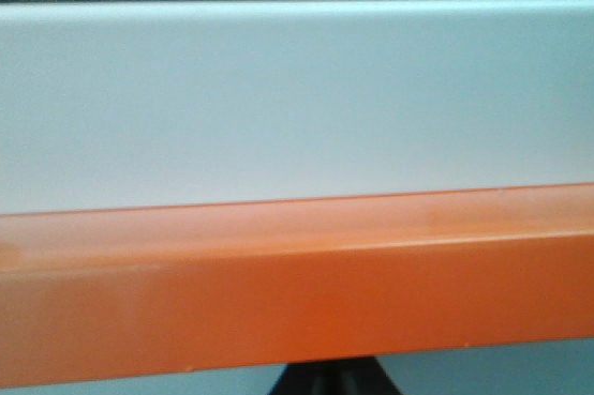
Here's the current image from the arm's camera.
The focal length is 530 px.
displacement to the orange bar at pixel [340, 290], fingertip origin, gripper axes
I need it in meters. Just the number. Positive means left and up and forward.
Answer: -0.001, 0.031, -0.022
